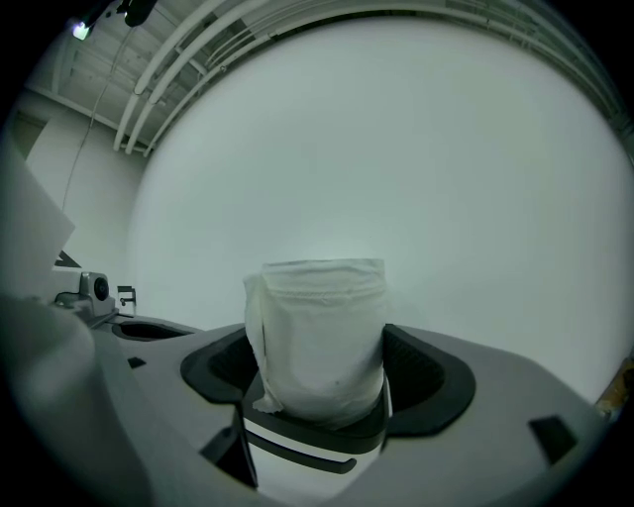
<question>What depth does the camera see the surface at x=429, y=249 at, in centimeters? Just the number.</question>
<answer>12.6</answer>
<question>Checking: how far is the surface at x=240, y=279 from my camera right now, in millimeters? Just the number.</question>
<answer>201</answer>
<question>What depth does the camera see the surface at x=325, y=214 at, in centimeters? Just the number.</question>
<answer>16.8</answer>
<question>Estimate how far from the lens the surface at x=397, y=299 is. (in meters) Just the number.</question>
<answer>0.131</answer>
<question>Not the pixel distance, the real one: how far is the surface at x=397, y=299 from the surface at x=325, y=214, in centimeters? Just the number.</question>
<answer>11.8</answer>
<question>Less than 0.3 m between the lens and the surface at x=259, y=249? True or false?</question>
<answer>true</answer>
